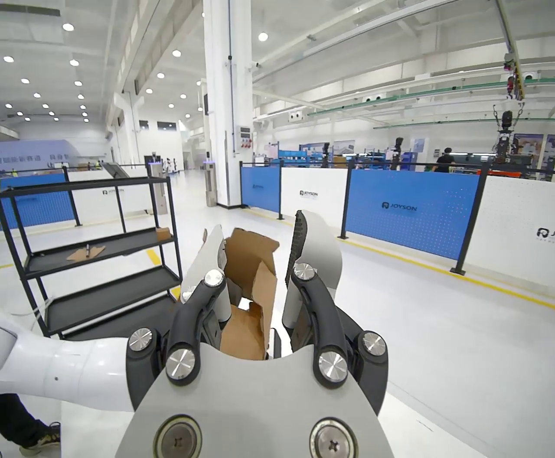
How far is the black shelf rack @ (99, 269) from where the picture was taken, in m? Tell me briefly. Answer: The depth is 2.24 m.
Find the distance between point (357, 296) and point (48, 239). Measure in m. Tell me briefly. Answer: Just about 4.13 m.
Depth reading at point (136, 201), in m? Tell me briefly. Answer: Around 4.02 m.
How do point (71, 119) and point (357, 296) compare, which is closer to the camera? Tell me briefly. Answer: Point (357, 296) is nearer the lens.
